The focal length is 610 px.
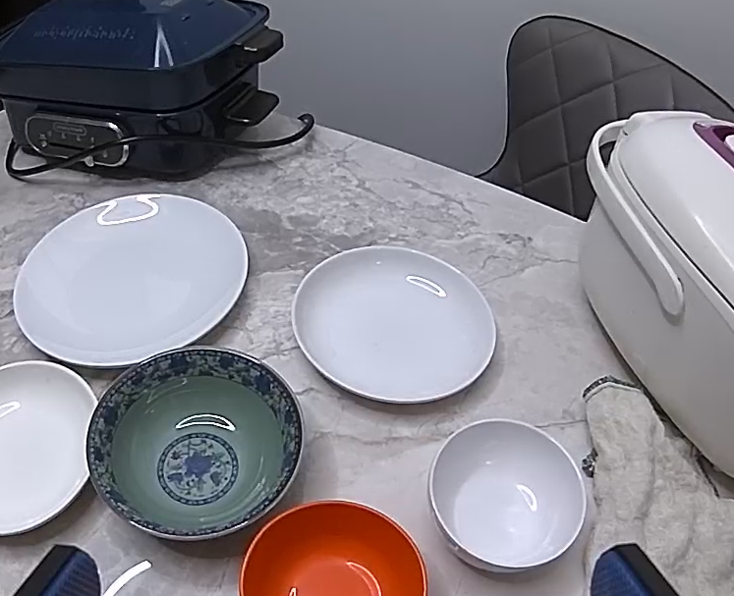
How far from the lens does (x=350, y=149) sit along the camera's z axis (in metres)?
0.728

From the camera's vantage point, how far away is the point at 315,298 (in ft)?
1.798

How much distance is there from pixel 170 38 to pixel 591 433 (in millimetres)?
542

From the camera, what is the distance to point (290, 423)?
404 mm

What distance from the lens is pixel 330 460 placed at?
43.7 cm

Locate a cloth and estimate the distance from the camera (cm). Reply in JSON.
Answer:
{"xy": [666, 522], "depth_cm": 39.7}

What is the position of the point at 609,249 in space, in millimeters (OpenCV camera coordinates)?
(206, -45, 486)

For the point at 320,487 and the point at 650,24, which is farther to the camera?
the point at 650,24

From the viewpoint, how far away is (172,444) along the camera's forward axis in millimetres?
422

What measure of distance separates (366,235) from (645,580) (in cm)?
54.1

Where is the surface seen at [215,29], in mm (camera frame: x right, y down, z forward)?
(-156, -291, 586)

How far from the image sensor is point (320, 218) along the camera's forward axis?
2.063ft

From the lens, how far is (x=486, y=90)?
1012 mm

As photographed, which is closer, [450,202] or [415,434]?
[415,434]

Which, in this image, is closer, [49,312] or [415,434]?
[415,434]

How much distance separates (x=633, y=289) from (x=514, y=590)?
252 mm

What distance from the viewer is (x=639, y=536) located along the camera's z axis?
0.384 meters

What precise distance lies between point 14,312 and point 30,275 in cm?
4.7
